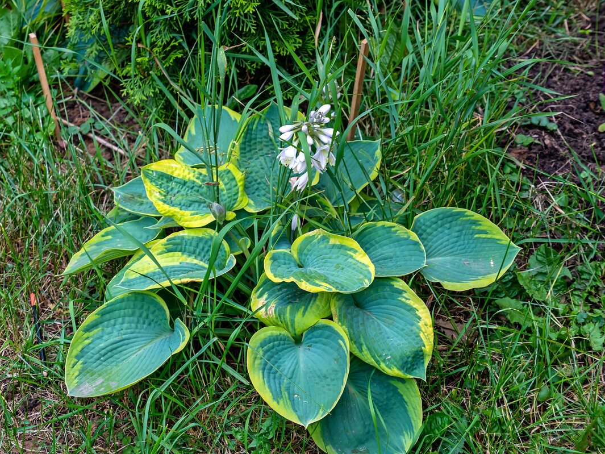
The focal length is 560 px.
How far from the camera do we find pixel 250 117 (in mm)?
2024

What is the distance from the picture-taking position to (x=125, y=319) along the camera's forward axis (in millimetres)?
1914

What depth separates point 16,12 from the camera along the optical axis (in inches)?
114

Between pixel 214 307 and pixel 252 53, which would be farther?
pixel 252 53

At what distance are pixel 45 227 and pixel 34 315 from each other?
383 millimetres

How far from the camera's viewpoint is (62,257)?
2270mm

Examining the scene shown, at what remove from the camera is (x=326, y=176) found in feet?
7.23

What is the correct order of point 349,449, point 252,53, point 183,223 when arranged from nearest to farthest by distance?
point 349,449
point 183,223
point 252,53

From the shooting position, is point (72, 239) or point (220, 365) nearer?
point (220, 365)

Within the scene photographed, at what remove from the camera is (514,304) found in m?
2.08

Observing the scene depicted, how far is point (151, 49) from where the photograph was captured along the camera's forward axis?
8.18ft

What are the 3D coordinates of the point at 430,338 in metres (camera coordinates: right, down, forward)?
(0.40, 0.35, 1.77)

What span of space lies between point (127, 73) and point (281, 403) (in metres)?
1.72

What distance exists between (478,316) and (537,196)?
58cm

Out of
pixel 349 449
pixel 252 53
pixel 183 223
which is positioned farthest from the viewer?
pixel 252 53

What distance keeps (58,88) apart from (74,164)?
1.95 ft

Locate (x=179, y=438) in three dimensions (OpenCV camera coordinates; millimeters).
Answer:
(-404, 695, 1815)

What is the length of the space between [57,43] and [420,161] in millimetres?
2021

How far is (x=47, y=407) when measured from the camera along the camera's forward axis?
1868mm

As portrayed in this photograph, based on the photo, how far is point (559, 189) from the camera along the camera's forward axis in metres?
2.30

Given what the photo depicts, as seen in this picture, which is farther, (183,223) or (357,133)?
(357,133)

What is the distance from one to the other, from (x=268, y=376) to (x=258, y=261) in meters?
0.42

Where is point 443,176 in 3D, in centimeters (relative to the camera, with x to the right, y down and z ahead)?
(57, -20, 227)
